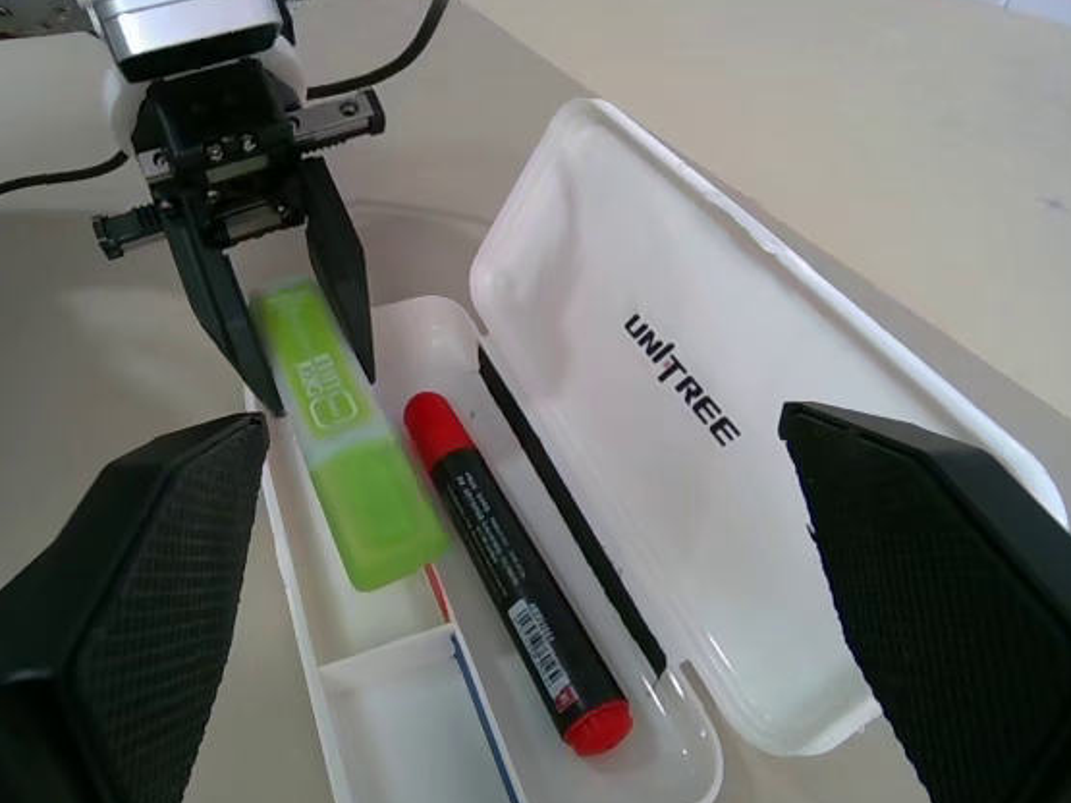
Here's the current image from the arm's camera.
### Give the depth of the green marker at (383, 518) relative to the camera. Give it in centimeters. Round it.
approx. 19 cm

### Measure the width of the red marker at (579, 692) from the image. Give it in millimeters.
approx. 17 mm

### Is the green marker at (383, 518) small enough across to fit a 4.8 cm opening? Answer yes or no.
yes

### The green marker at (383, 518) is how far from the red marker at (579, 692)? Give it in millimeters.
approx. 63 mm

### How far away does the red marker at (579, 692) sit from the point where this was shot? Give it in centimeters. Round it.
approx. 18 cm

